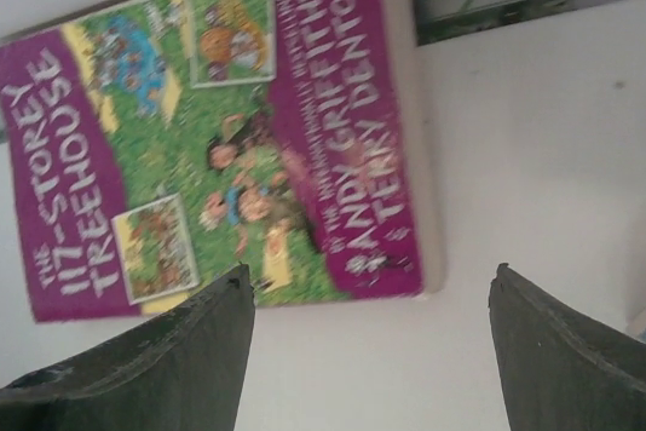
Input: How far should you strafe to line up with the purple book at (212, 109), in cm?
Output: 6.2 cm left.
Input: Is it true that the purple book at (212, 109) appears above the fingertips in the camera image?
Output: Yes.
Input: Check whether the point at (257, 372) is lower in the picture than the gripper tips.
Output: Yes.
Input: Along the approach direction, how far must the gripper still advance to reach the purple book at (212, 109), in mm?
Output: Roughly 77 mm.
